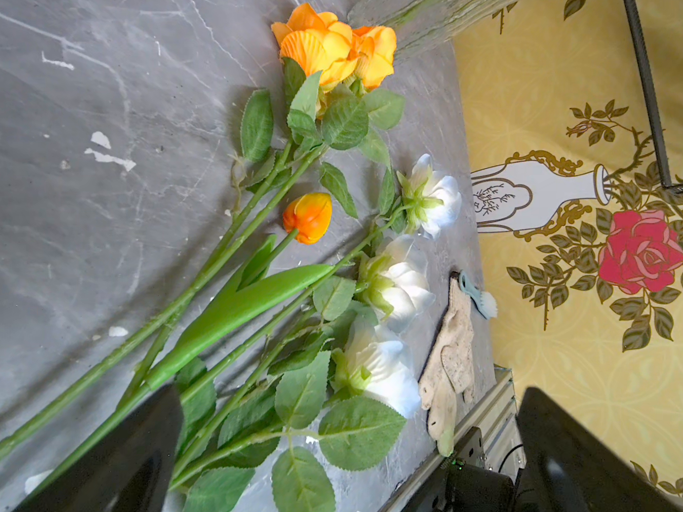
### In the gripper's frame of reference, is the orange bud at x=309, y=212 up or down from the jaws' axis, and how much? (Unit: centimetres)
3.1 cm down.

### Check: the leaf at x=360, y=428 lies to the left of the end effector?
No.

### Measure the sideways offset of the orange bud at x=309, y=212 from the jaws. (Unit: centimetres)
2.6 cm left.

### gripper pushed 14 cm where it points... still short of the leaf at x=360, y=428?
No.

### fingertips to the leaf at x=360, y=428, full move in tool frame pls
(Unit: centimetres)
1.1 cm right; 13.8 cm down; 8.2 cm forward.

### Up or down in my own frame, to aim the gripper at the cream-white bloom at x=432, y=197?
Down.

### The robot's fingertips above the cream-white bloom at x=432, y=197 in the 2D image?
No.

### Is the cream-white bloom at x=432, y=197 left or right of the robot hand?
Right.

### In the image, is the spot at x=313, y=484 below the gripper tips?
Yes.

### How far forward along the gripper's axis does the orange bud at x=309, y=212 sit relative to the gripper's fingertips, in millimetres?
Around 171 mm.

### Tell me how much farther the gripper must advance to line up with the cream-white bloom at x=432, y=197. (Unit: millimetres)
Around 306 mm.

